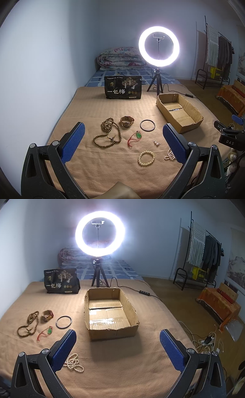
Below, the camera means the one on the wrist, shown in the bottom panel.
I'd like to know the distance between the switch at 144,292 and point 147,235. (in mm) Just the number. 1532
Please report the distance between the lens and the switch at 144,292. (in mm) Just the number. 618
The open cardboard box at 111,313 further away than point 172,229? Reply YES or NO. NO
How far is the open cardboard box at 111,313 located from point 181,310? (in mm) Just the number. 1054
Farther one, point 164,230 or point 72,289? point 164,230
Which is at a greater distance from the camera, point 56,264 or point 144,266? point 144,266
